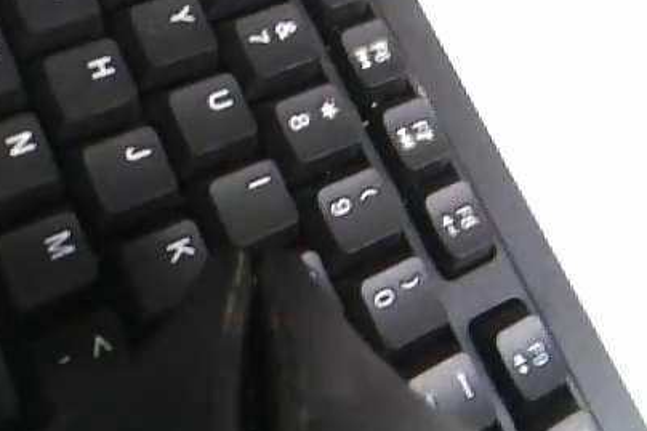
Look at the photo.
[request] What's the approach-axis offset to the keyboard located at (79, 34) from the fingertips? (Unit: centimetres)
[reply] 5.0 centimetres
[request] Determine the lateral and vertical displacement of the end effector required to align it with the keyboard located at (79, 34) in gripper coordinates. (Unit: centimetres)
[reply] left: 3.3 centimetres / up: 3.7 centimetres
